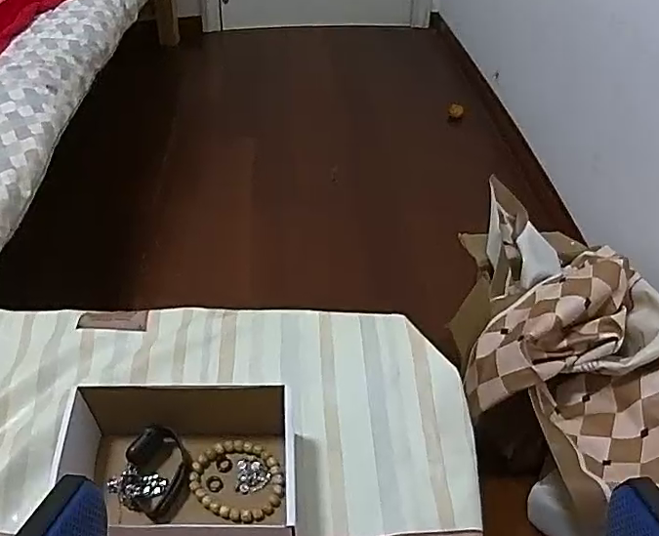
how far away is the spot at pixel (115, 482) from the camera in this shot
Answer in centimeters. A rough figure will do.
45 cm
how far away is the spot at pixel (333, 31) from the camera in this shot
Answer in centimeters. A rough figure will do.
233 cm
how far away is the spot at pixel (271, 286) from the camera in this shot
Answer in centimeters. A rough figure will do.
127 cm
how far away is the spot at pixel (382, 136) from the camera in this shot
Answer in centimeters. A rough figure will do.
173 cm
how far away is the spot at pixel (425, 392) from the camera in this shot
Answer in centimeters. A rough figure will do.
52 cm
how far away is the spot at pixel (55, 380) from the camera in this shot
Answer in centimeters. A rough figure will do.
53 cm
